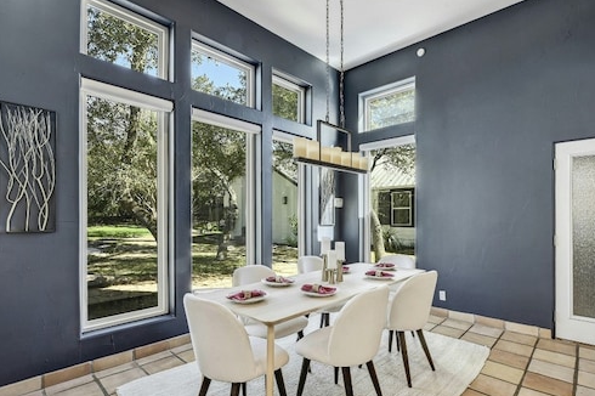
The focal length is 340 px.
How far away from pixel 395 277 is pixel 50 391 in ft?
8.84

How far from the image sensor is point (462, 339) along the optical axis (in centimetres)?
332

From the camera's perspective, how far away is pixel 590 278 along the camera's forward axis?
314 cm

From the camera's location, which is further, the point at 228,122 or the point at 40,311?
the point at 228,122

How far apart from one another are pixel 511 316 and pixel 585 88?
7.95ft

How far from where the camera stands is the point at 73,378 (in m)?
2.58

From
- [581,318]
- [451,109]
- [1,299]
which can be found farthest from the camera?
[451,109]

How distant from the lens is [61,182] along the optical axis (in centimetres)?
262

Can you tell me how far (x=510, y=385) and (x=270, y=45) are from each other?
14.0 feet

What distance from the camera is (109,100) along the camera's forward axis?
303 cm

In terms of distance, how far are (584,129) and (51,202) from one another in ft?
15.4

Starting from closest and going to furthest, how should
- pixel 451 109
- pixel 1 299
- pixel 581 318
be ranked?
pixel 1 299, pixel 581 318, pixel 451 109

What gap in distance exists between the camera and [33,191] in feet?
8.10

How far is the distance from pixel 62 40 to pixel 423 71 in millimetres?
3891

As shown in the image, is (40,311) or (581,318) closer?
(40,311)

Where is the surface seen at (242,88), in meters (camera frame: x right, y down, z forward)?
(-0.66, -1.31, 4.16)

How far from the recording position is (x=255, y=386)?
2441 millimetres

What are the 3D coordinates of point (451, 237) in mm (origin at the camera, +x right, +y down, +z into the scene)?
(1906, 493, 4100)

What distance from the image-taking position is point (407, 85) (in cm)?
475

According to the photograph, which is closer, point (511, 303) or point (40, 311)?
point (40, 311)

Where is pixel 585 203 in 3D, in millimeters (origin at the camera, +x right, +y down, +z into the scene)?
(2812, 56, 3203)

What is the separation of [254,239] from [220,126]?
4.49 ft

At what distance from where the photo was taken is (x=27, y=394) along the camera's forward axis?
2.36 metres
